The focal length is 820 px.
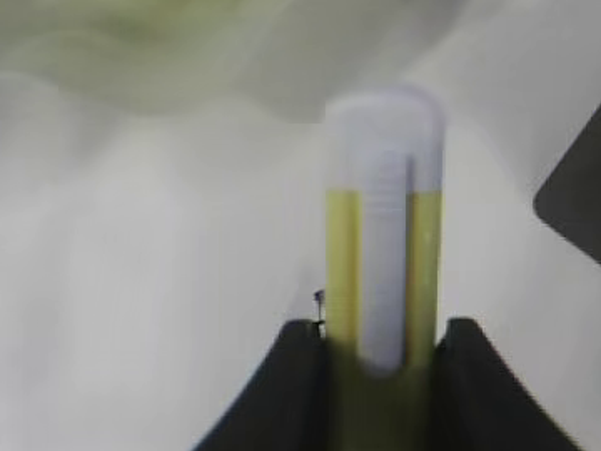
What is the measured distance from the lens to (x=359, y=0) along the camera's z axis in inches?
10.64

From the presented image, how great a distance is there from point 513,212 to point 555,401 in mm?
60

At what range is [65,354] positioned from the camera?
0.261 meters

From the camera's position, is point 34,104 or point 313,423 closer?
point 313,423

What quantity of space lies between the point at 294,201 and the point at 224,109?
38mm

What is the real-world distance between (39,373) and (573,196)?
16.6 cm

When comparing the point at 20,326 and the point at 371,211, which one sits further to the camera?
the point at 20,326

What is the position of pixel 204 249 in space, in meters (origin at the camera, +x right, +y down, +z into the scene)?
(-0.030, 0.007, 0.263)

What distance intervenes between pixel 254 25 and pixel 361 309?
0.594 feet

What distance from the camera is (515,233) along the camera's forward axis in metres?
0.260

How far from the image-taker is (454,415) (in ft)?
0.313

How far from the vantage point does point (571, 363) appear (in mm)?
255

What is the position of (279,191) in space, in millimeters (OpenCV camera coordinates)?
(-7, -11, 264)

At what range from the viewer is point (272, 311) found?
26.0 centimetres

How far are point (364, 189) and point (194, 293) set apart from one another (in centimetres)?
16.6

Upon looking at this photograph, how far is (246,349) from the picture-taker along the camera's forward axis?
0.259 metres

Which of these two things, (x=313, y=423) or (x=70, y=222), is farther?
(x=70, y=222)

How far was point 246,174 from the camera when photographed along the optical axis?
265 millimetres

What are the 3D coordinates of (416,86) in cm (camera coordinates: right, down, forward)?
(3.8, -4.6, 26.6)

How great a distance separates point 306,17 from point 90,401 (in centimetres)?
13.8

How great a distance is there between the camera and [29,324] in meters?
0.263
